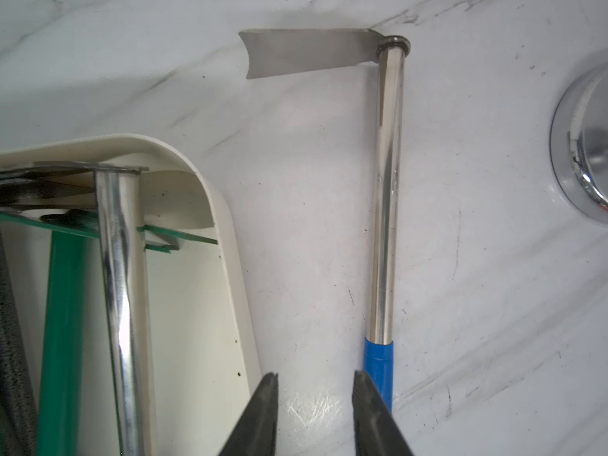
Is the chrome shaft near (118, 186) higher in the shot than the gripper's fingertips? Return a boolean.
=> True.
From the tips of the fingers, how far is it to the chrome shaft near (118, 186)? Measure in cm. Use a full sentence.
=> From the fingertips, the distance to the chrome shaft near (118, 186) comes to 14.7 centimetres.
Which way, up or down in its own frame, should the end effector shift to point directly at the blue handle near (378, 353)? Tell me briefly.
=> Shift down.
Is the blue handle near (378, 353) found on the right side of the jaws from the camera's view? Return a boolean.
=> true
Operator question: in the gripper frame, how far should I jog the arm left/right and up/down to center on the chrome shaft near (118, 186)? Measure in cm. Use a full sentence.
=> It's 11.3 centimetres left and 4.5 centimetres up in the gripper's frame.
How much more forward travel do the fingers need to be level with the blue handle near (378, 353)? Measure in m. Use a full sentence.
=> For the fingertips to be even with the blue handle near (378, 353), the arm must advance 0.098 metres.
